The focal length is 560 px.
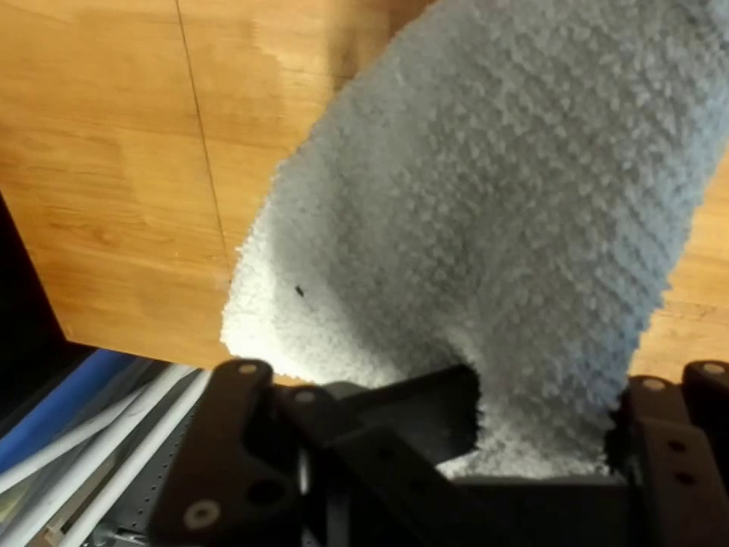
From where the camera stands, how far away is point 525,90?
0.125 metres

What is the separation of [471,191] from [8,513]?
130.9 cm

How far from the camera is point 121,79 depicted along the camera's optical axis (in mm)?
437

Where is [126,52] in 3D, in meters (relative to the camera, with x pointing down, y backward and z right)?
(-0.167, -0.422, -0.180)

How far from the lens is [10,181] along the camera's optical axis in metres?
0.534

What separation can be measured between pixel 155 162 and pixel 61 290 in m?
0.241

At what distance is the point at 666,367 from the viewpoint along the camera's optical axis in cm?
13.6

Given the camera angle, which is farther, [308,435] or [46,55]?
[46,55]

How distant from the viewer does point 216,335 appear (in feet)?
2.006

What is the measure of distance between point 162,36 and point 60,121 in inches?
5.46

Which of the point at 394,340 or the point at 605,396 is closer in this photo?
the point at 605,396

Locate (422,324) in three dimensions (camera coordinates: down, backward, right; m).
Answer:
(0.014, -0.148, 0.015)

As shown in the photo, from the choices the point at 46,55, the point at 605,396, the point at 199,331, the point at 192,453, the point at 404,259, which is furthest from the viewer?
the point at 199,331

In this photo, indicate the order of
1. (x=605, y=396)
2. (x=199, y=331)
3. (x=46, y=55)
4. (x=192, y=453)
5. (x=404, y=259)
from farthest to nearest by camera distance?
(x=199, y=331) → (x=46, y=55) → (x=404, y=259) → (x=605, y=396) → (x=192, y=453)

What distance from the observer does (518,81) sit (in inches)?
4.96

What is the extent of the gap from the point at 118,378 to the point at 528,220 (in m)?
1.418

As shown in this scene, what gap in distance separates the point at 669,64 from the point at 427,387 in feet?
0.281

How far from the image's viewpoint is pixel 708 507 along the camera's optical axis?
0.078 meters

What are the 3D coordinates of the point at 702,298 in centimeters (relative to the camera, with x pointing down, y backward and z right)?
(2.0, -44.7, 27.2)

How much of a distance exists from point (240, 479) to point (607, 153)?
0.097 metres

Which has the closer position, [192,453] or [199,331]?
[192,453]

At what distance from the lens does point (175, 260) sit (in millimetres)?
553

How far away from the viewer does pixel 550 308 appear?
0.124 m
